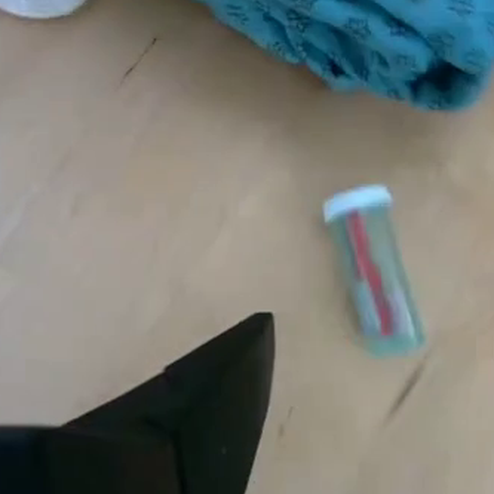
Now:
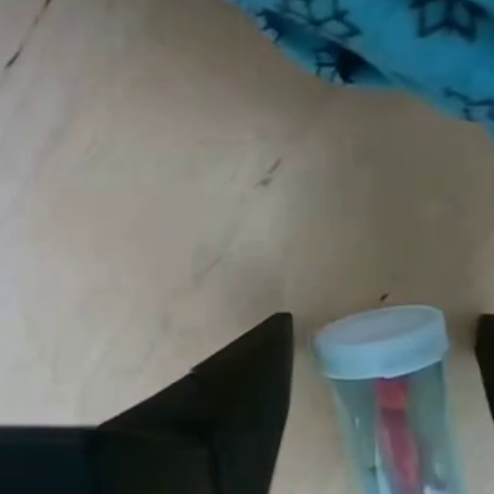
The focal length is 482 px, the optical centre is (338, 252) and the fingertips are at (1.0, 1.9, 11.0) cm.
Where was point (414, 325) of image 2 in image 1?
[371, 186]
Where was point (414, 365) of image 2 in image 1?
[373, 203]
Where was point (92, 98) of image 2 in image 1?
[176, 96]
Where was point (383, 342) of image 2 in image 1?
[356, 192]
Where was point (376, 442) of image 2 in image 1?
[355, 263]
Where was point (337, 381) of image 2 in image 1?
[331, 225]
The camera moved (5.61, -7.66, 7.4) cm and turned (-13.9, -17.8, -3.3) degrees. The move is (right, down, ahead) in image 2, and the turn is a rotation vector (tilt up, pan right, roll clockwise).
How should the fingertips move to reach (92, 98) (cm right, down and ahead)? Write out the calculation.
In image 1: (176, 96)
Lens distortion: small
Corrected for the turn = (176, 96) rotated by (13.9, 17.8, 3.3) degrees = (336, -40)
Disparity in x = 336 - 92 = 244 px
Pixels from centre = 336 - 338 = -2 px
Depth = (focal length * move right - pixels from centre * move ahead) / disparity = (482 * 5.61 - (-2) * 7.4) / 244 = (2704.02 - (-14.8)) / 244 = 2718.82 / 244 = 11.1 cm
Right of the camera = (x - centre x) * depth / focal length = (92 - 338) * 11.1 / 482 = -5.7 cm
Down from the camera = (y - centre y) * depth / focal length = (98 - 252) * 11.1 / 482 = -3.5 cm
Offset = (right, down, depth) - fingertips = (-5.7, -3.5, 11.1) - (1.0, 1.9, 11.0) = (-6.7, -5.4, 0.1) cm
Between the fingers? no
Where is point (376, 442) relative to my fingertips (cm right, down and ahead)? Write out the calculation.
In image 1: (355, 263)
Lens distortion: small
Corrected for the turn = (355, 263) rotated by (13.9, 17.8, 3.3) degrees = (518, 146)
Disparity in y = 146 - 442 = -296 px
Pixels from centre = 146 - 252 = -106 px
Depth = (focal length * move down - pixels from centre * move ahead) / disparity = (482 * (-7.66) - (-106) * 7.4) / (-296) = (-3692.12 - (-784.4)) / (-296) = -2907.72 / (-296) = 9.8 cm
Right of the camera = (x - centre x) * depth / focal length = (376 - 338) * 9.8 / 482 = 0.8 cm
Down from the camera = (y - centre y) * depth / focal length = (442 - 252) * 9.8 / 482 = 3.9 cm
Offset = (right, down, depth) - fingertips = (0.8, 3.9, 9.8) - (1.0, 1.9, 11.0) = (-0.2, 2.0, -1.2) cm
Between the fingers? maybe
